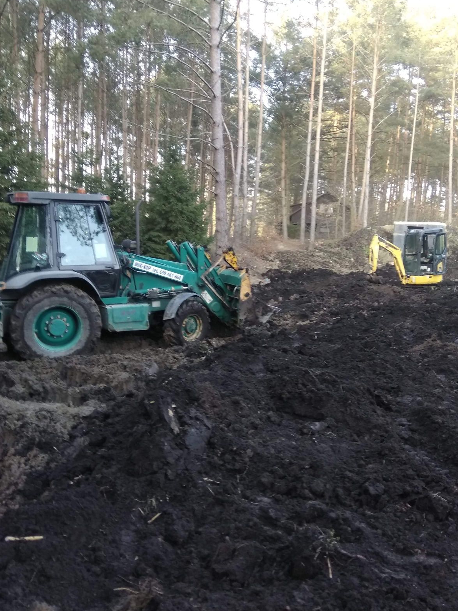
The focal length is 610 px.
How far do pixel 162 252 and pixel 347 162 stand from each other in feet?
69.3

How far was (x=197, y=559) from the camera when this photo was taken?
3320 millimetres

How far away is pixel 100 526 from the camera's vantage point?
3.57m

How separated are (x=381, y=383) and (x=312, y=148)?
88.8ft

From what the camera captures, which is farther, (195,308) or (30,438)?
(195,308)

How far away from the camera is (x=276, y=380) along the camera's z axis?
20.4 ft

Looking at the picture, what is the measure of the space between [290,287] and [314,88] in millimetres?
15483

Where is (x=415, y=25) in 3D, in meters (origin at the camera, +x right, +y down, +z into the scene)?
(9.85, -14.80, 31.91)

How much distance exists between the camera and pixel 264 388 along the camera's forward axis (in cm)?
613

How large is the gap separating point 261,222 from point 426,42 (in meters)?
13.3

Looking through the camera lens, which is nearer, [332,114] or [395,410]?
[395,410]

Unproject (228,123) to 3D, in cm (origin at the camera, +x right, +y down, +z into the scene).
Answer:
(-4, -914, 3054)

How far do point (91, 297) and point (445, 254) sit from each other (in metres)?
12.8

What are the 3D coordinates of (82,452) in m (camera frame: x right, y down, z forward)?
(-1.10, 1.11, 4.64)

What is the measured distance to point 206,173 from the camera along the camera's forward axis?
32.7m

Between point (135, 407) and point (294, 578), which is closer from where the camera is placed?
point (294, 578)

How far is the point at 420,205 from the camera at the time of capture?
143ft

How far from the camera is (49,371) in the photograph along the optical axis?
23.1 ft

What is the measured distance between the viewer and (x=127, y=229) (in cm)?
1543

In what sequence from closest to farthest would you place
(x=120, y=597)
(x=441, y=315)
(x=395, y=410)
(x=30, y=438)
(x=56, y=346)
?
(x=120, y=597) → (x=30, y=438) → (x=395, y=410) → (x=56, y=346) → (x=441, y=315)

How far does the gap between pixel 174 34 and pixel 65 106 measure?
10747mm

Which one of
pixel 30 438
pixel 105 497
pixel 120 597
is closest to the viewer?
pixel 120 597

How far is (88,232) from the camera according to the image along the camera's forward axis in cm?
809
